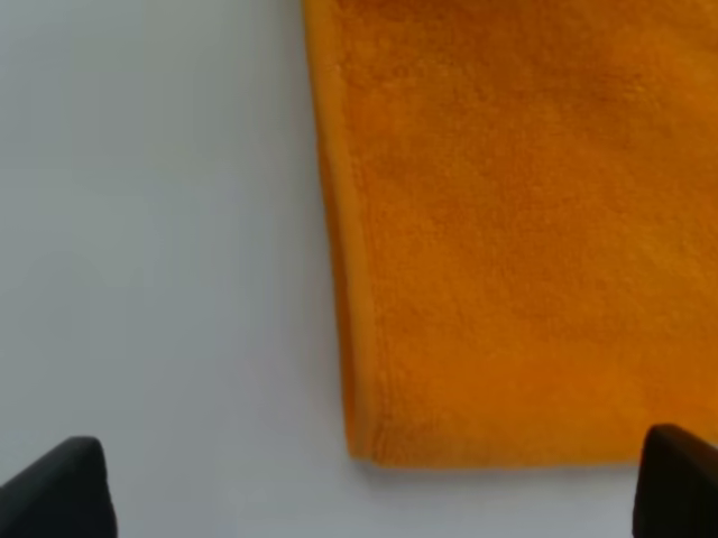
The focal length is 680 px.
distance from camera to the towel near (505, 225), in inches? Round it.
Approximately 7 inches.

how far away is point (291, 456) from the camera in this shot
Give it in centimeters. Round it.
It's 19 centimeters away.

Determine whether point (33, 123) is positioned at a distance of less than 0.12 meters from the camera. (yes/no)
No.

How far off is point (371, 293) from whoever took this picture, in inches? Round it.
About 7 inches.

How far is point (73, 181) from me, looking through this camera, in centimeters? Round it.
17 centimeters.

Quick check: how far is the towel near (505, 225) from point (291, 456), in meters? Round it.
Roughly 0.09 meters in a straight line.

